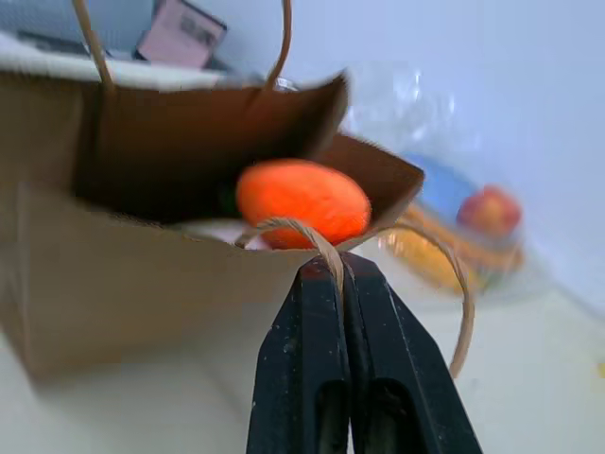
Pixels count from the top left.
Q: quick check: the spot at (341, 281) or the spot at (264, 405) closer to cam? Tell me briefly.
A: The spot at (264, 405) sits closer.
Q: how far is the spot at (351, 257) from the spot at (320, 187) in real life
(Unit: inches) Tell me briefly.
A: Estimated: 4.3 inches.
Q: how far away is the spot at (365, 268) from the camera in this shot
(Unit: inches) Tell me briefly.
A: Depth: 3.3 inches.
Q: Find the real distance, not the image one, between the spot at (277, 351) and the spot at (333, 218). (Unit: inches) Tell me briefly.
A: 5.1 inches
